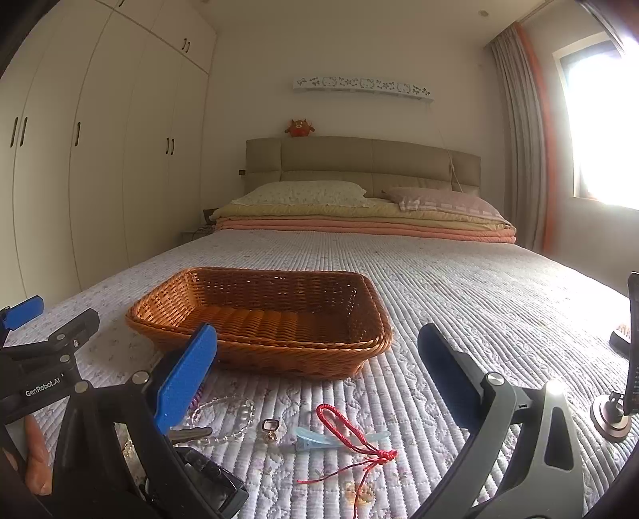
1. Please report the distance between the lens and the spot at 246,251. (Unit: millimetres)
754
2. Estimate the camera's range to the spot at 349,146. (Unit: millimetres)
1643
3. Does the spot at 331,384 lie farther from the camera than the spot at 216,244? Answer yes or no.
No
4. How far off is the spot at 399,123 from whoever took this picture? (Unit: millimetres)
1681
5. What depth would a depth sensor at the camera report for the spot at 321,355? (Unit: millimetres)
189
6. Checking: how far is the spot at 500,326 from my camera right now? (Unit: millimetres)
306
